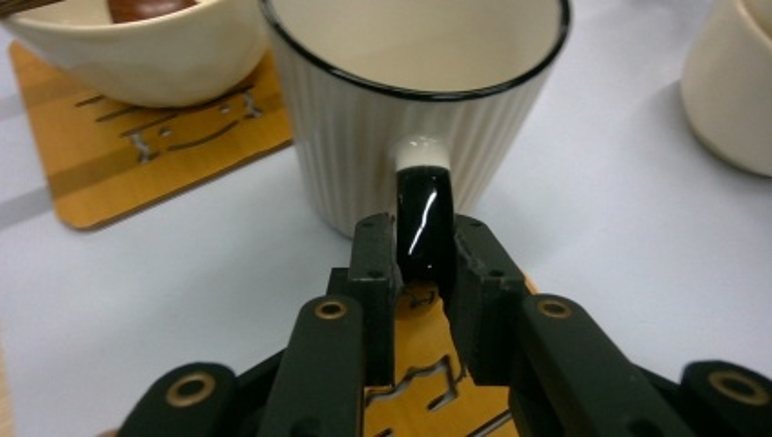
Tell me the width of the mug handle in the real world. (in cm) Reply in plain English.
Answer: Around 1.3cm, I'd say.
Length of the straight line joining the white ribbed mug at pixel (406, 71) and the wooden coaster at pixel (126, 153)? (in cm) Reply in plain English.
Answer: About 13.9cm apart.
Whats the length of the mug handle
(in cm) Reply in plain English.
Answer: Probably 3.4cm.
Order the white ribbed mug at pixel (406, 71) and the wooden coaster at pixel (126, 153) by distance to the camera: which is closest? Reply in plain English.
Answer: the white ribbed mug
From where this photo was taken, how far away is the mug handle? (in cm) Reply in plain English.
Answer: 9.0cm.
